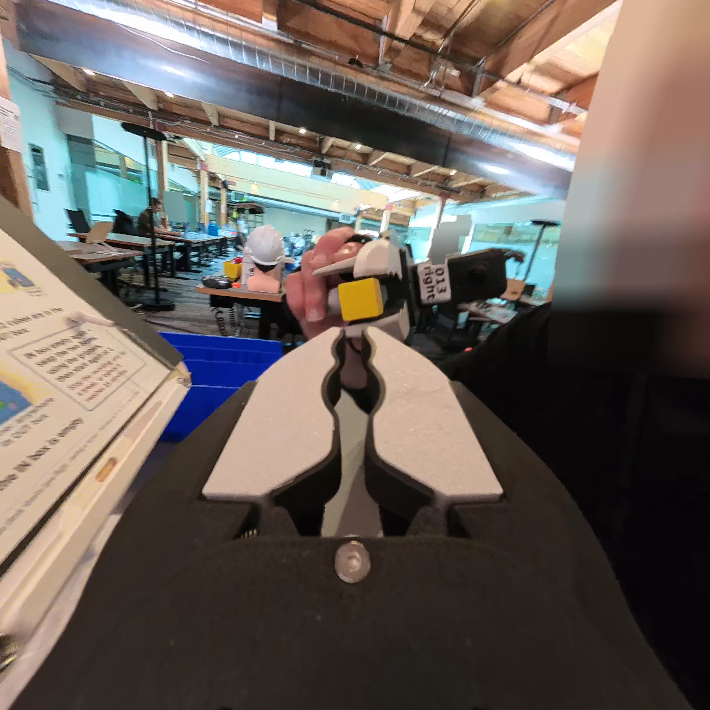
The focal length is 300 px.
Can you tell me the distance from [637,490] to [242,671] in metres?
0.399

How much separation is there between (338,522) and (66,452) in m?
0.282

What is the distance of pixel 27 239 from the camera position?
241 millimetres

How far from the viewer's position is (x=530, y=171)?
443.3cm

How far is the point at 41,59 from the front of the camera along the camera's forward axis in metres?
4.649

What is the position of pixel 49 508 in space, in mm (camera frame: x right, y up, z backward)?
(-148, -74, -144)

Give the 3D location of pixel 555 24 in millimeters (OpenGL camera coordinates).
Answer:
(1767, 2916, -2629)

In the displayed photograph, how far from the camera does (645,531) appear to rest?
0.934ft

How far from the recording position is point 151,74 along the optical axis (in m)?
3.184

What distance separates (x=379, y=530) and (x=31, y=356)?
0.357 metres

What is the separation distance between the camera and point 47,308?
215 millimetres

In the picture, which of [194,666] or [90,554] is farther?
[90,554]

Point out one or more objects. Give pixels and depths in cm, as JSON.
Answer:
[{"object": "stand", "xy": [77, 365], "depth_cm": 20.6}, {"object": "blue box", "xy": [220, 368], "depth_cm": 60.6}, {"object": "yellow cube", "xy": [362, 303], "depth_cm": 16.2}]

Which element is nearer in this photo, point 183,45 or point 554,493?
point 554,493

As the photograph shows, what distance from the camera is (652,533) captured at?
280 mm

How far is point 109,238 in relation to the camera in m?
3.441

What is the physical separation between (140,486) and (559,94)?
5588mm

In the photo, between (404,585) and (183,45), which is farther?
(183,45)
